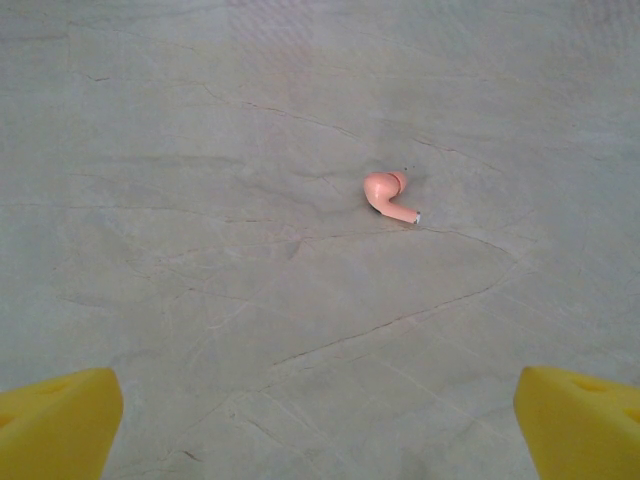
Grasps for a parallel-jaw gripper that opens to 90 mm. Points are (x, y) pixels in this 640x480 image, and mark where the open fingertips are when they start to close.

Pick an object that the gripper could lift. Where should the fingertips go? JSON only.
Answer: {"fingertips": [[366, 214], [412, 181]]}

